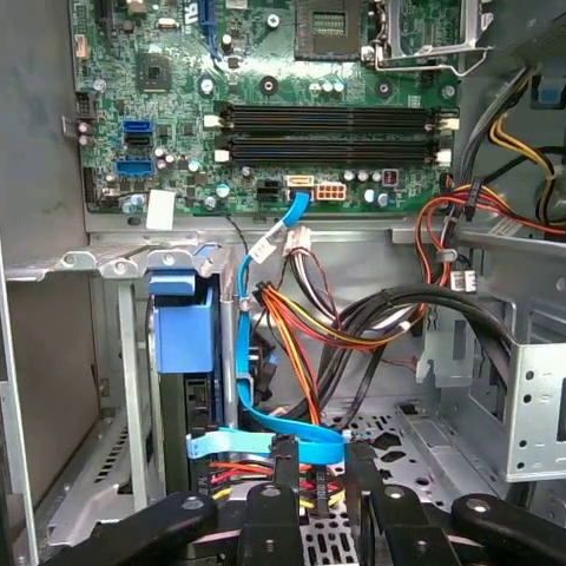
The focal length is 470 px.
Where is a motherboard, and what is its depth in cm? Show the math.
Location: (234, 105)
Opposite edges: (77, 108), (454, 108)
Size in pixels = 454 - 77 = 377 px
Physical size ≈ 24.4 cm
Depth = focal length · physical size / size in pixels = 470 · 24.4 / 377 = 30.4 cm
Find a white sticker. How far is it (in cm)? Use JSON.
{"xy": [160, 212], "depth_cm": 25.7}
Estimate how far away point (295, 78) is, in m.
0.302
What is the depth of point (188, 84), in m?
0.297
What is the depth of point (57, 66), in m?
0.270
